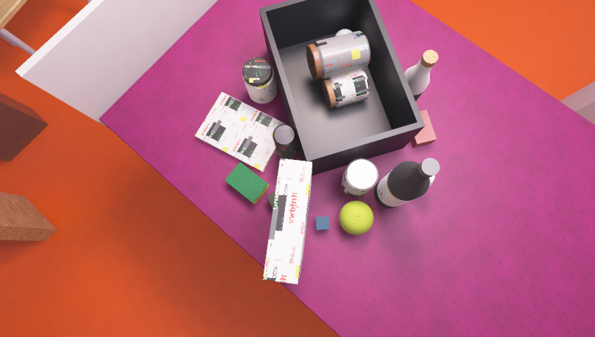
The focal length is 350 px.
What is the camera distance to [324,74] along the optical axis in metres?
0.824

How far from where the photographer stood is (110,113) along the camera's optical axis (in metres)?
0.940

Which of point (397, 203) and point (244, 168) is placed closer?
point (397, 203)

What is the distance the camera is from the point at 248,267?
1.655m

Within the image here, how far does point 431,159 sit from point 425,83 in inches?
10.35

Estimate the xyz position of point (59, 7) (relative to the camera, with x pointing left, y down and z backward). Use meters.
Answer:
(1.370, -0.926, -1.998)

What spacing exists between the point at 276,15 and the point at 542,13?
1822 mm

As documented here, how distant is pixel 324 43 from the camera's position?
0.807 meters

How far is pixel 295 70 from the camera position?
3.111ft

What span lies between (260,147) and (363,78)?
309mm

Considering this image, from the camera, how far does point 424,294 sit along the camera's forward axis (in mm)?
817

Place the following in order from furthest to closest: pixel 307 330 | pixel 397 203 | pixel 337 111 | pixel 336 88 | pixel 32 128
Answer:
pixel 32 128 → pixel 307 330 → pixel 337 111 → pixel 336 88 → pixel 397 203

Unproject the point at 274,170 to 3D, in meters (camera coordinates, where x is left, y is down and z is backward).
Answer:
(0.059, 0.005, -0.892)

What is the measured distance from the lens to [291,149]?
0.806 metres

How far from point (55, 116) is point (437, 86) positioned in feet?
6.250

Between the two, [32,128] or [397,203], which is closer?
[397,203]

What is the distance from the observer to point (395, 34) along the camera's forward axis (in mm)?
967

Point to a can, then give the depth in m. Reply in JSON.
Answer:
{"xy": [359, 177], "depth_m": 0.770}

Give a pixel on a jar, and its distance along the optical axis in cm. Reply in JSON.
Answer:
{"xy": [338, 55], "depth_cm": 80.2}
